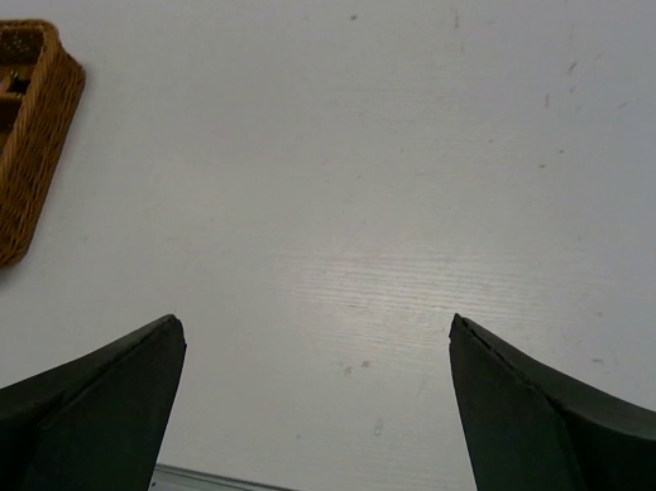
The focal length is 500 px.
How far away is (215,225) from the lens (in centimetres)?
49.7

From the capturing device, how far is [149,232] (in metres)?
0.513

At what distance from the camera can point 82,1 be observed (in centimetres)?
67.1

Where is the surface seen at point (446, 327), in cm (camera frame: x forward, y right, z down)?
(40.7, 9.9, 6.9)

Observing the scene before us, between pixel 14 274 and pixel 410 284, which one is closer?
pixel 410 284

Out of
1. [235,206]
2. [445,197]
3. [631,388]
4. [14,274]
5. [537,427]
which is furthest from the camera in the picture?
[14,274]

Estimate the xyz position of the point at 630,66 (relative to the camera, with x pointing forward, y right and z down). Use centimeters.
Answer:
(45.5, 27.8, -16.5)

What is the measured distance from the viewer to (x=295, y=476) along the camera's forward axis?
0.393 meters

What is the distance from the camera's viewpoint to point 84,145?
0.578 metres

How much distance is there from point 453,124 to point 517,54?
0.097m

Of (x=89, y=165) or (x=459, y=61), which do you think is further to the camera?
(x=89, y=165)

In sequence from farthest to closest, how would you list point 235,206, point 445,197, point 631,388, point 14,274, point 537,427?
point 14,274 > point 235,206 > point 445,197 > point 631,388 > point 537,427

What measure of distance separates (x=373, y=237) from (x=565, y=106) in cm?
21.4

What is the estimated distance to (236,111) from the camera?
54.2 centimetres

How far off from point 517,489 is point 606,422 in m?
0.030

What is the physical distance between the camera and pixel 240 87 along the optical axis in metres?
0.553

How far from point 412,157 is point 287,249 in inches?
5.79

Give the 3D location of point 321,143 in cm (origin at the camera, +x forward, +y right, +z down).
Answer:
(50.2, -0.6, -10.2)

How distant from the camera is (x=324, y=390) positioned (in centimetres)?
41.2

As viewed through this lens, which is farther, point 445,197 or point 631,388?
point 445,197

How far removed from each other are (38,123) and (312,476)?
0.466 m

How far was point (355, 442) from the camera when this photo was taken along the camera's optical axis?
0.391 meters

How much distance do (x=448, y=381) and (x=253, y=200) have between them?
0.830 ft
